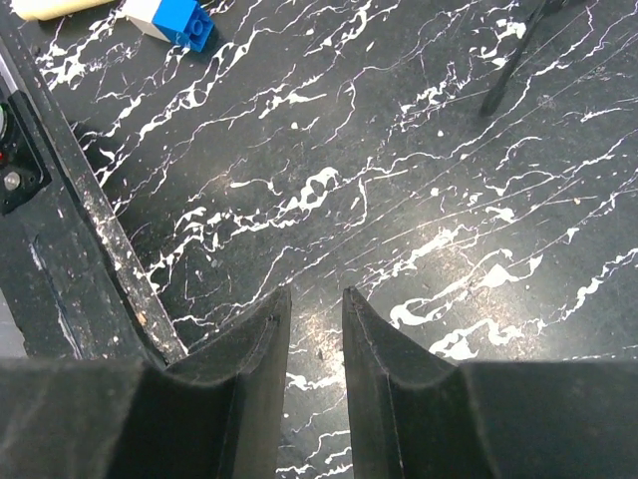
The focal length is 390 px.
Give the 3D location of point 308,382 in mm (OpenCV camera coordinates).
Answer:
(-9, 114, 320)

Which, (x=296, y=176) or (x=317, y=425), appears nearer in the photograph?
(x=317, y=425)

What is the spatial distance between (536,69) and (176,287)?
35.7 cm

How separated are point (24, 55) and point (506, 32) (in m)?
0.511

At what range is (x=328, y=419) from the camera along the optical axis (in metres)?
0.313

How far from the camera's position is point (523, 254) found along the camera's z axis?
0.292m

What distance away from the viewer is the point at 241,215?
35.3cm

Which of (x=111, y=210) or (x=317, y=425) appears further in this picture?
(x=111, y=210)

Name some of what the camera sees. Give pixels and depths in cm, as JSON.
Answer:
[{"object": "blue-white brick", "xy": [180, 20], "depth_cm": 35.8}]

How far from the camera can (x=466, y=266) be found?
0.988 ft

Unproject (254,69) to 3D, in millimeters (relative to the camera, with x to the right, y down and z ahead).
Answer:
(-61, -165, 368)

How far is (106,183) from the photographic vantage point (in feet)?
1.297

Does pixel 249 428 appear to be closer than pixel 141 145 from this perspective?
Yes

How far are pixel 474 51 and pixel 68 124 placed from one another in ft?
1.351

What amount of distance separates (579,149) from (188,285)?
34.1 centimetres

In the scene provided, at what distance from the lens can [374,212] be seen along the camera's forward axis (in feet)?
1.063

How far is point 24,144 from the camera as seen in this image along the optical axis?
42.1 cm

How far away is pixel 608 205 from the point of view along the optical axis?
0.282 meters
